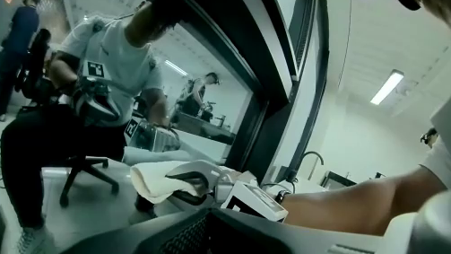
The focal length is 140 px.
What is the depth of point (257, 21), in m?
0.192
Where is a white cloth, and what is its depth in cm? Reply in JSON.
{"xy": [151, 185], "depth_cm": 18.7}
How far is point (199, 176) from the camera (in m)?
0.220
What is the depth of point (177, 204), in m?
0.217
